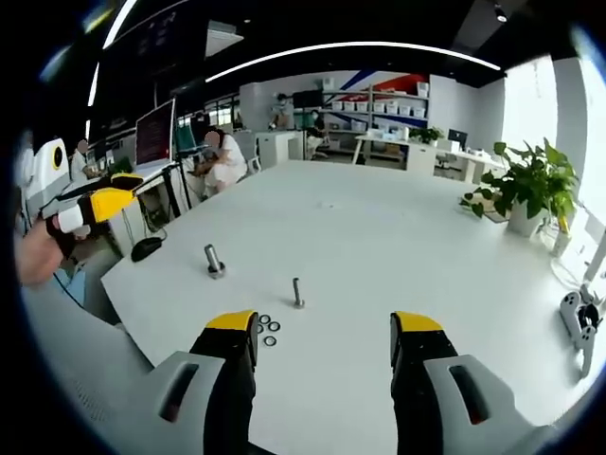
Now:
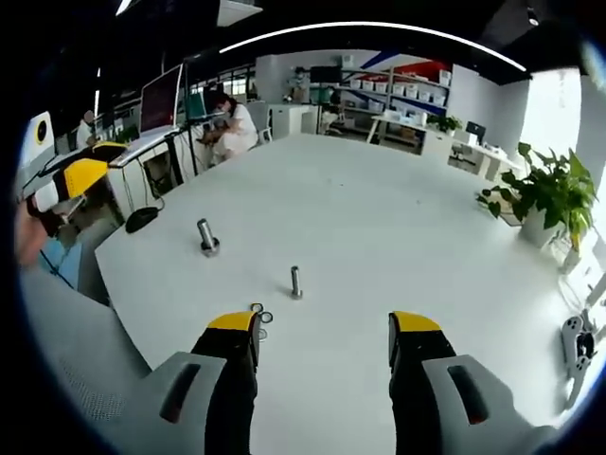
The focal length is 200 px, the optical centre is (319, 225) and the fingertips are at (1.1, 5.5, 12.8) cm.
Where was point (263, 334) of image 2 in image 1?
[272, 341]
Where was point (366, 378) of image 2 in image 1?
[367, 380]
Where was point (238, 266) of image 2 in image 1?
[243, 284]
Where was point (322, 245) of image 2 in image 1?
[318, 259]
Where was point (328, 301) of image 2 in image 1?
[327, 308]
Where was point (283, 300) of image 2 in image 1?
[287, 311]
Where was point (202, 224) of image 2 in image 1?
[208, 249]
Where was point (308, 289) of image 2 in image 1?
[309, 300]
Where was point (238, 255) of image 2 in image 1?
[243, 274]
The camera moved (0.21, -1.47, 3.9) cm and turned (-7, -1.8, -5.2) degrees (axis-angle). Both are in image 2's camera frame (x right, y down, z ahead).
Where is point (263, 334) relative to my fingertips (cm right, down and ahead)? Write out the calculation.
Match in image 1: (272, 341)
Lens distortion: large, but it mostly cancels out here
Without the rotation = (272, 341) rotated by (7, 1.8, 5.2) degrees = (273, 306)
Parallax in y = 306 − 334 = -28 px
Pixels from centre = 306 − 225 = 81 px
Depth = (focal length × move down − pixels from centre × move ahead) ÷ parallax = (200 × (-1.47) − 81 × 3.9) ÷ (-28) = (-294 − 315.9) ÷ (-28) = -609.9 ÷ (-28) = 21.8 cm
Right of the camera ≈ -7.0 cm
Down from the camera ≈ 13.8 cm
From the fingertips = (right, down, depth) − fingertips = (-7.0, 13.8, 21.8) − (1.1, 5.5, 12.8) = (-8.1, 8.3, 9.0) cm
Between the fingers? no
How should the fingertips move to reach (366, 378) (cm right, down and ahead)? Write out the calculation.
Match in image 1: (367, 380)
Lens distortion: too large to triangulate
Estimated depth ≈ 18.0 cm
Right of the camera ≈ 5.6 cm
Down from the camera ≈ 18.2 cm
From the fingertips = (right, down, depth) − fingertips = (5.6, 18.2, 18.0) − (1.1, 5.5, 12.8) = (4.5, 12.7, 5.2) cm
Between the fingers? no
